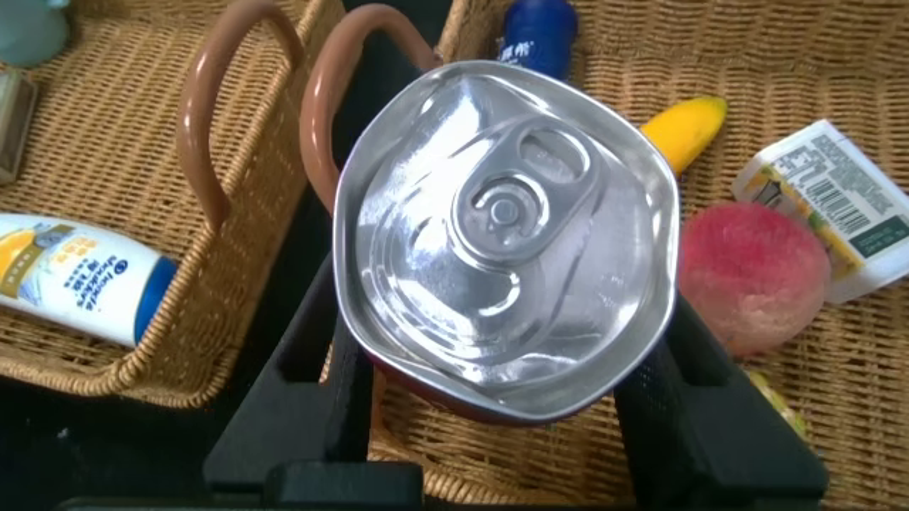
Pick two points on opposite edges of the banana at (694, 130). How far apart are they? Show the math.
Real size ≈ 2.9 cm
Edge pixels: (674, 105), (706, 145)
Apparent size = √((706 - 674)² + (145 - 105)²) = 51 px
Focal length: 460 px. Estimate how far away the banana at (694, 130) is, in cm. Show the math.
Depth = focal length × real size / apparent size = 460 × 2.9 / 51 = 26.2 cm
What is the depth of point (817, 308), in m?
0.190
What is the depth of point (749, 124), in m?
0.289
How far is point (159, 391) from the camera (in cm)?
23.2
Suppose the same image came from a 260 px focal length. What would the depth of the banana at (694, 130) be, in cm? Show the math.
Depth = focal length × real size / apparent size = 260 × 2.9 / 51 = 14.8 cm
